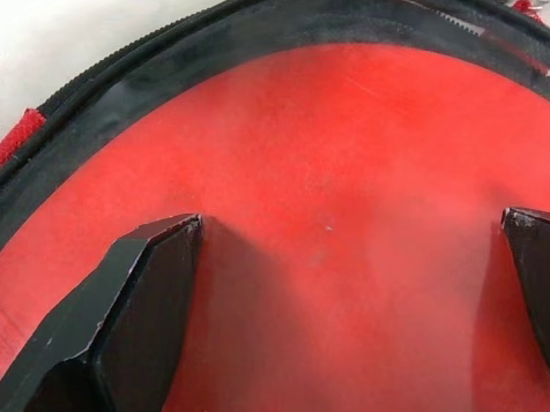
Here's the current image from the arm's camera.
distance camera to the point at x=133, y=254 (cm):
7.4
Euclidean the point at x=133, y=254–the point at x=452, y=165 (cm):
7.9
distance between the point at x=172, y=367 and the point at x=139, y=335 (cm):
1.9
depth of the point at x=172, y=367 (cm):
8.7
